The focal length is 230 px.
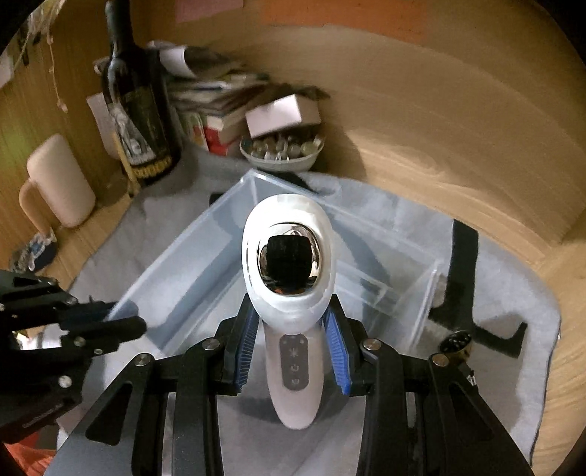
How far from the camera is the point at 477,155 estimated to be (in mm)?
215

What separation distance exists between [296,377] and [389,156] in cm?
29.4

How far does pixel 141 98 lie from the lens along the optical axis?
0.175 meters

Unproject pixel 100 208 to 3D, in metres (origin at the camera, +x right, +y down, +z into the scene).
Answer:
(-0.319, -0.053, 0.283)

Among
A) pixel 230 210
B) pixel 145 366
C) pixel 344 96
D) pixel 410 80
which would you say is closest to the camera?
pixel 145 366

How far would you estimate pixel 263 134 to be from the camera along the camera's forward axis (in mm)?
267

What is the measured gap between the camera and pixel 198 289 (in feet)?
0.573

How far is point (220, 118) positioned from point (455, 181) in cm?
32.1

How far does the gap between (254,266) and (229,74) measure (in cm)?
30.2

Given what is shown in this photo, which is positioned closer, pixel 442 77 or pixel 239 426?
pixel 239 426

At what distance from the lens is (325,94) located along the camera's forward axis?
0.267 metres

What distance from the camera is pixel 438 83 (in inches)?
7.32

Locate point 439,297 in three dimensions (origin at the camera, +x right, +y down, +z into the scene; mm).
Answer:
(144, 57, 186)

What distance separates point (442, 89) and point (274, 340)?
30.7 cm

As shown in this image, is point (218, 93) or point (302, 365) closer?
point (302, 365)

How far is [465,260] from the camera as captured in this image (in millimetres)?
210

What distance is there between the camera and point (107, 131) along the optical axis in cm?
26.5
